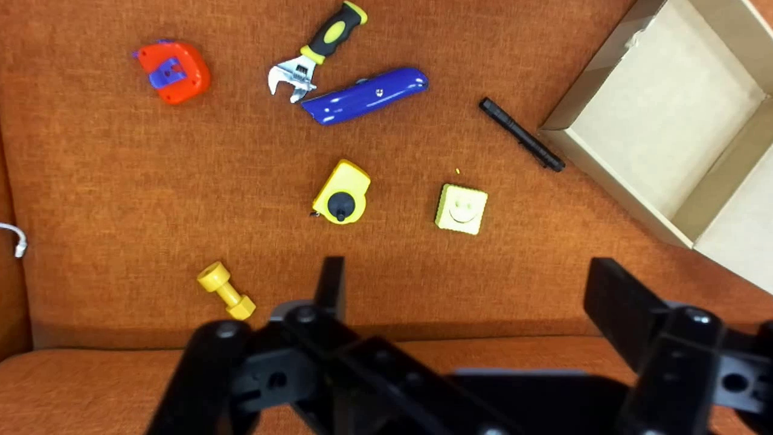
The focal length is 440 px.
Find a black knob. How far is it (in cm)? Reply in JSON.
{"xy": [341, 205], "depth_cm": 47.2}
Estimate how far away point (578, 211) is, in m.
0.562
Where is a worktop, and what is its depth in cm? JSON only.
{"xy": [120, 199], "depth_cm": 46.0}
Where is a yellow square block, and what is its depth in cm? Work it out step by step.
Location: (461, 209)
Opposite edges: (438, 204), (483, 214)
Apparent size = √((483 − 438)² + (214 − 204)²) = 46 px
Actual size ≈ 5.4 cm
Depth = focal length × actual size ÷ apparent size = 440 × 5.4 ÷ 46 = 51.7 cm
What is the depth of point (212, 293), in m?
0.497
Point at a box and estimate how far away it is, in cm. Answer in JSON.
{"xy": [670, 108], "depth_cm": 55.2}
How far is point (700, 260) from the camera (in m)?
0.609
